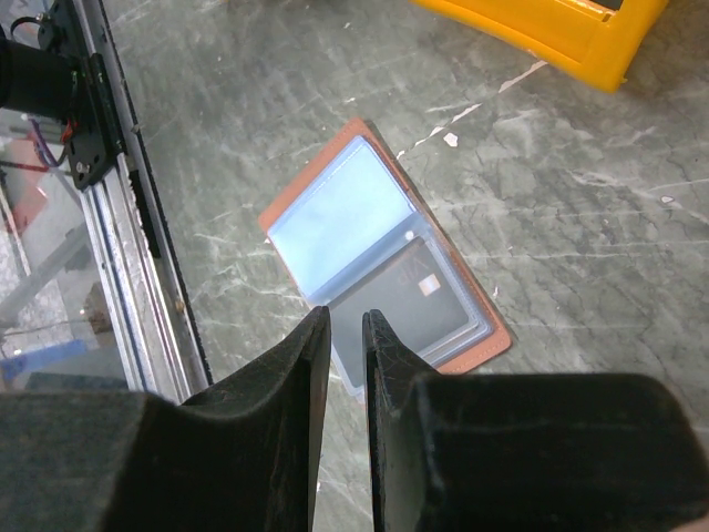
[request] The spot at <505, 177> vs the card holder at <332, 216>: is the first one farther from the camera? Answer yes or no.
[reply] no
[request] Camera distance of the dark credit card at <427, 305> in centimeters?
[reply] Roughly 23.6 cm from the viewpoint.
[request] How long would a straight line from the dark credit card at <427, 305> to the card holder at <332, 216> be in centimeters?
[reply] Best guess: 8.1 cm.
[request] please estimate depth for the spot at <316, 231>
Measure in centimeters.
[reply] It's roughly 27.7 cm from the lens.
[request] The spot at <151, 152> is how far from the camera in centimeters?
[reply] Close to 39.1 cm.
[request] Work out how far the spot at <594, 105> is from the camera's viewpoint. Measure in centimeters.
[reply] It's about 20.0 cm away.
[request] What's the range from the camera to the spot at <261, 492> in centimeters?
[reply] 6.0 cm.
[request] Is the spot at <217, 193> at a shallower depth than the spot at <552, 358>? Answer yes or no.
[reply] no
